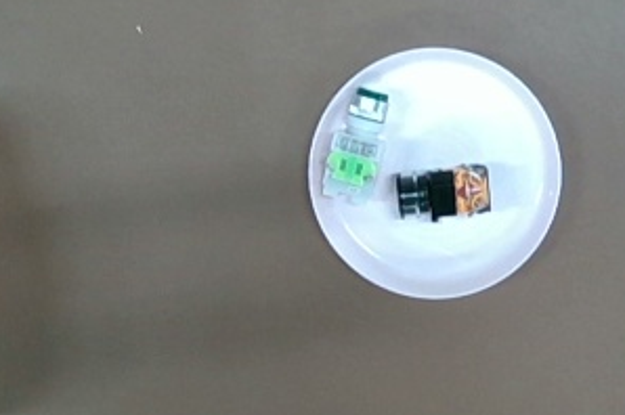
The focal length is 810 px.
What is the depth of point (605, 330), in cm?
62.1
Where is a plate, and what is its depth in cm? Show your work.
Location: (460, 110)
Endpoints: (309, 173), (561, 173)
Span in pixels = 561 - 309 = 252 px
Real span ≈ 18.5 cm
Distance from the camera = focal length × real span / span in pixels = 810 × 18.5 / 252 = 59.5 cm
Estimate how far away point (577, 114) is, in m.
0.602
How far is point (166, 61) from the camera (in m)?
0.607
